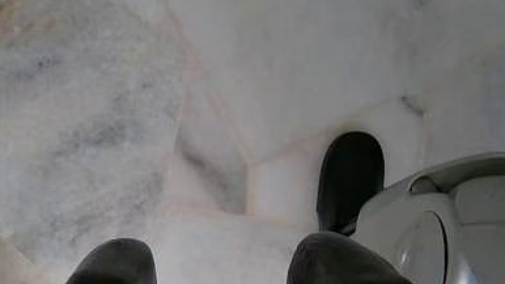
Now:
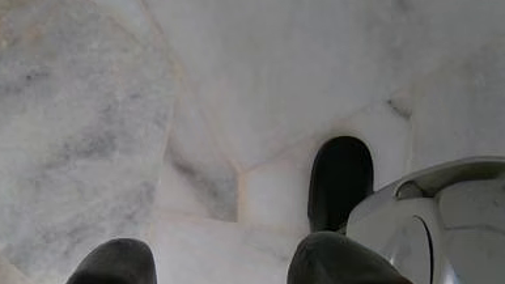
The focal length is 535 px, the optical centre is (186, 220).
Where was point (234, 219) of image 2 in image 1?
[243, 212]
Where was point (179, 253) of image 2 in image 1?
[187, 244]
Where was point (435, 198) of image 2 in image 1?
[450, 193]
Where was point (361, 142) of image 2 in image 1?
[373, 138]
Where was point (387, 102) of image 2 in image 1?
[401, 99]
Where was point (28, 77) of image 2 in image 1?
[39, 64]
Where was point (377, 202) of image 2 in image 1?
[389, 197]
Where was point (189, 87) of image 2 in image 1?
[201, 77]
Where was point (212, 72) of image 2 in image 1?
[225, 63]
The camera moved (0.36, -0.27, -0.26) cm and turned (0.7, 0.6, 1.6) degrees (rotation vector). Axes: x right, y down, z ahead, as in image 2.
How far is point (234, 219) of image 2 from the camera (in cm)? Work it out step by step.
In image 1: (243, 212)
Lens distortion: small
Corrected for the turn = (243, 212) rotated by (-0.7, -0.6, -1.6) degrees = (237, 217)
Disparity in x = 237 - 234 = 3 px, too small to triangulate
Depth ≈ 66.0 cm
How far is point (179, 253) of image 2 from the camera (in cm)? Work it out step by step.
In image 1: (187, 244)
Lens distortion: small
Corrected for the turn = (187, 244) rotated by (-0.7, -0.6, -1.6) degrees = (182, 251)
Disparity in x = 182 - 179 = 3 px, too small to triangulate
Depth ≈ 66.9 cm
